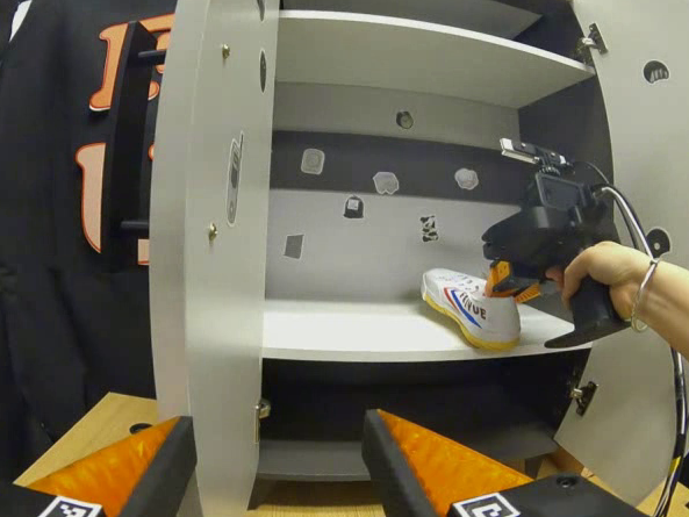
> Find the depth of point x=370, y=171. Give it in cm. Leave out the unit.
56.5
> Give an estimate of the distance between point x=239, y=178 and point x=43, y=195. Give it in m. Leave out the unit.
0.811
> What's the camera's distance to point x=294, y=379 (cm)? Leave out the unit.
62.5
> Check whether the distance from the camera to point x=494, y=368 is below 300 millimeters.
no
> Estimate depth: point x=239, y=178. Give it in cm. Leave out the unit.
19.6
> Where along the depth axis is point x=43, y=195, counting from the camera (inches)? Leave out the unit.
26.0
